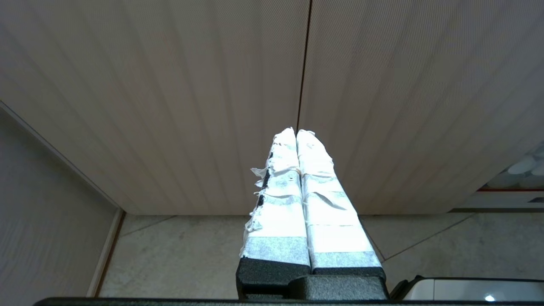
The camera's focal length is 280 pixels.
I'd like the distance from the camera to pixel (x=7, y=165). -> 0.458 m.
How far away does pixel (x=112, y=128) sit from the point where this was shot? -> 0.439 m.
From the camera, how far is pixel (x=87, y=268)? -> 0.649 m.
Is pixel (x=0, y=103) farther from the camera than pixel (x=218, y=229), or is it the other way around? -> Pixel (x=218, y=229).
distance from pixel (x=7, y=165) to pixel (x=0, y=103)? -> 0.115 m.
